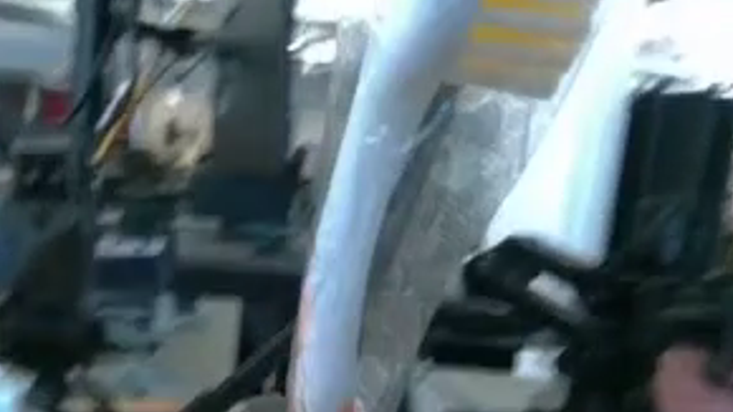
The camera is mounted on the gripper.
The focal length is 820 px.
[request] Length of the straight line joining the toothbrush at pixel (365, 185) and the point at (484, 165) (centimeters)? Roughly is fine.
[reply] 1 cm
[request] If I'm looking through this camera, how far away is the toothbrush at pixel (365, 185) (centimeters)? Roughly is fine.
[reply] 8 cm
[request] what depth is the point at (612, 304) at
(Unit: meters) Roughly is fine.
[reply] 0.91 m
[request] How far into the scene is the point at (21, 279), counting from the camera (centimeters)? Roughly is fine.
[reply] 67 cm
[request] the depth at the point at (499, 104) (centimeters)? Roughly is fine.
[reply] 8 cm
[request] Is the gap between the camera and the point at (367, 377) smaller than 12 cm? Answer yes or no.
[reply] yes
